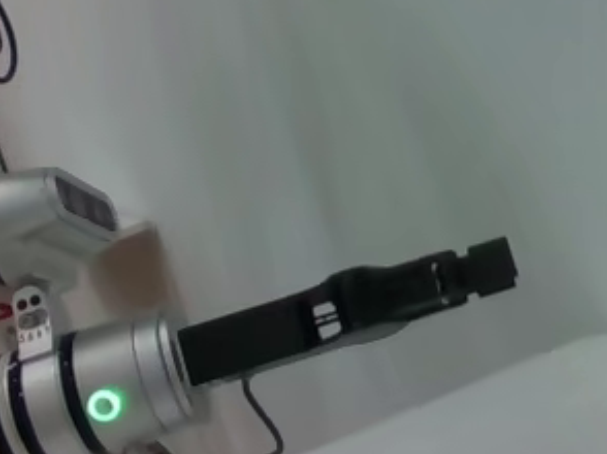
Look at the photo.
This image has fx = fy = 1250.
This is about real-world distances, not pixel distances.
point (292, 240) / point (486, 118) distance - 0.54 m
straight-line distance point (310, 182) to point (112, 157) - 0.83 m
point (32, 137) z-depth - 2.70 m
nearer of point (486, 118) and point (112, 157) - Point (486, 118)
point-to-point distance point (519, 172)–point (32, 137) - 1.90 m
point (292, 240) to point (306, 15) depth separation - 0.25 m
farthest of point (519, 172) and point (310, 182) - Point (310, 182)
